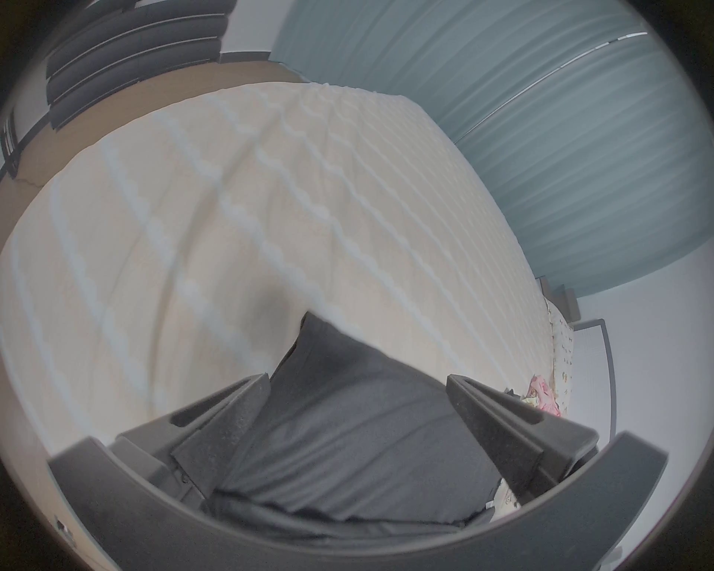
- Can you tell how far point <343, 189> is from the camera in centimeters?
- About 24.2 cm
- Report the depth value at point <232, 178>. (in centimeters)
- About 16.4 cm
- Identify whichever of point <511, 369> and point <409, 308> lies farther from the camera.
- Point <511, 369>
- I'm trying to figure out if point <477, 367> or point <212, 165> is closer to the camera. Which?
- Point <212, 165>
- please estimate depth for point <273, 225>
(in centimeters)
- About 17.8 cm
